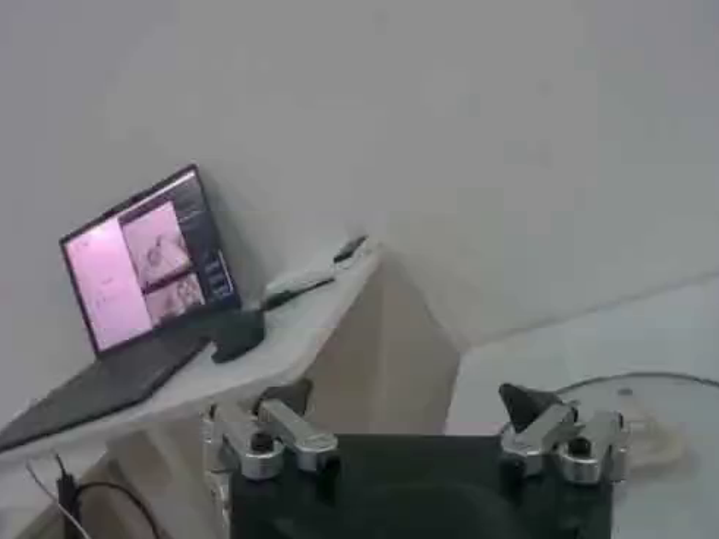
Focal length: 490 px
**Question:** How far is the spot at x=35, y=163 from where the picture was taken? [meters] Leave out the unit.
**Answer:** 0.972

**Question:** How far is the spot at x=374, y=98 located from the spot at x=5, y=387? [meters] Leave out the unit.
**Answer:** 1.160

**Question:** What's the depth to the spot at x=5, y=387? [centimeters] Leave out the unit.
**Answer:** 122.7

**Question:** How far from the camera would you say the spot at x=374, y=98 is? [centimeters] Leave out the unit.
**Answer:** 71.7

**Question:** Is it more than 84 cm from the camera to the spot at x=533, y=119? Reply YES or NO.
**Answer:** NO

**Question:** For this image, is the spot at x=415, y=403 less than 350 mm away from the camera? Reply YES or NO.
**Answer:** NO

